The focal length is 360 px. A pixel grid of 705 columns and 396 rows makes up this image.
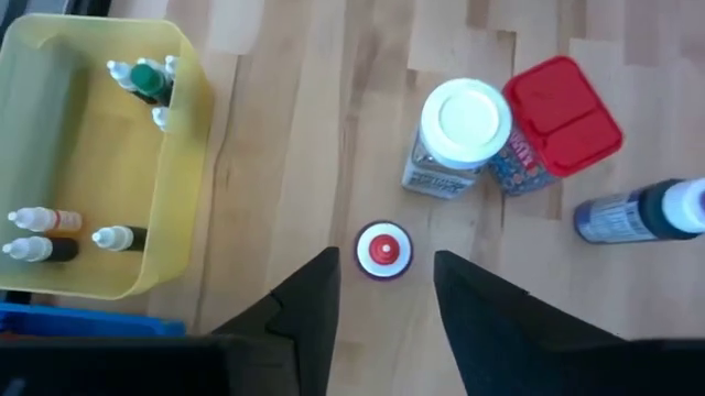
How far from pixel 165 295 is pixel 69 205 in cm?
11.2

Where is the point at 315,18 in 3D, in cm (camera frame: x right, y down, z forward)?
(-3.5, -16.0, 30.8)

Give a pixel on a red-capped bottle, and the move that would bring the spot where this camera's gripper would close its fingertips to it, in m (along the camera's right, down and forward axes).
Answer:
(383,250), offset (0.004, 0.005, 0.065)

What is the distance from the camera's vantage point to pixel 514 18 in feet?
0.985

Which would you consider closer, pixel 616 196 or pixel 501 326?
pixel 501 326

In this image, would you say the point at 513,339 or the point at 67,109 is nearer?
the point at 513,339

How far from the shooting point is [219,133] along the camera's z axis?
0.296m

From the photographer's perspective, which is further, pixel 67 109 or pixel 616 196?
pixel 67 109

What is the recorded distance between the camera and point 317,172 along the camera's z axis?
28.7cm

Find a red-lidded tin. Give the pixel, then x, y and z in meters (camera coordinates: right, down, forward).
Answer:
(556, 121), at (0.115, -0.046, 0.202)

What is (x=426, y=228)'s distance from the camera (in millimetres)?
277

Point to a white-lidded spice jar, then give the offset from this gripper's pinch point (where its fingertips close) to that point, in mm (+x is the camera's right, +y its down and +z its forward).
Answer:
[463, 131], offset (43, -54, 66)

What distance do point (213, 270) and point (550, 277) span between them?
10.17 inches

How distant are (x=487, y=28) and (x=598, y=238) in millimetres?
190

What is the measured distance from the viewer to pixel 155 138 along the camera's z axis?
11.67 inches

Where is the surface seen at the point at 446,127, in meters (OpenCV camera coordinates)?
(0.045, -0.037, 0.177)

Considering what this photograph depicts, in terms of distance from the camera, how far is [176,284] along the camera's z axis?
27.7 cm

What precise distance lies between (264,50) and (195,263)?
187 mm

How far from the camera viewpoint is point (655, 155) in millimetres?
277

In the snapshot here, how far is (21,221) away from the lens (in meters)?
0.242
